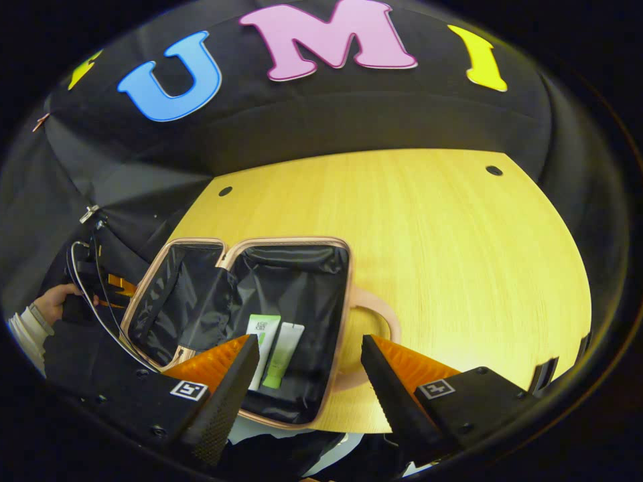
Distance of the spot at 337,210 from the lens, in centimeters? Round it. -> 50
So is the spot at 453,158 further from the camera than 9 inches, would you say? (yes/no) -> Yes
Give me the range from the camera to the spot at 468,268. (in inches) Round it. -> 12
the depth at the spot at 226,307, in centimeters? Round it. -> 32
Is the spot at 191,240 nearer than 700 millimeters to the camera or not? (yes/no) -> Yes
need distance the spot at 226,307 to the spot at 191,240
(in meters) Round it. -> 0.23
